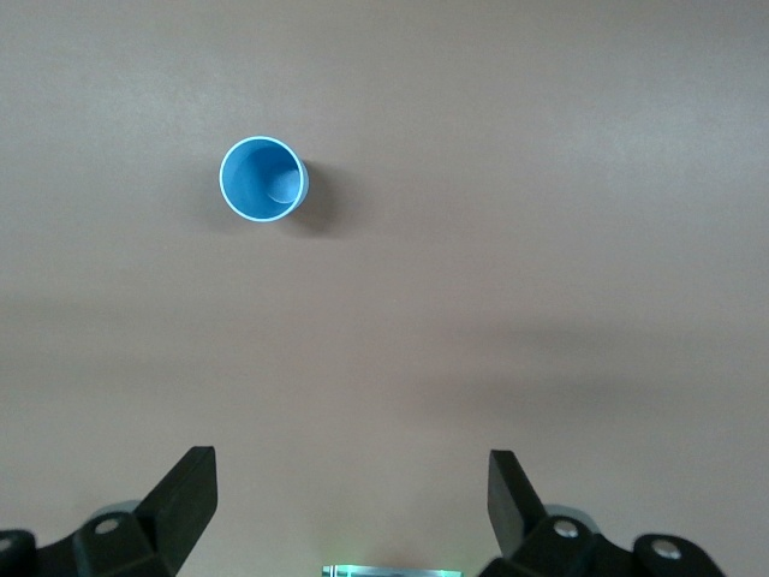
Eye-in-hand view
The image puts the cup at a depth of 52 centimeters.
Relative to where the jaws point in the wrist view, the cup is 15 centimeters up.
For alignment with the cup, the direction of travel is left.
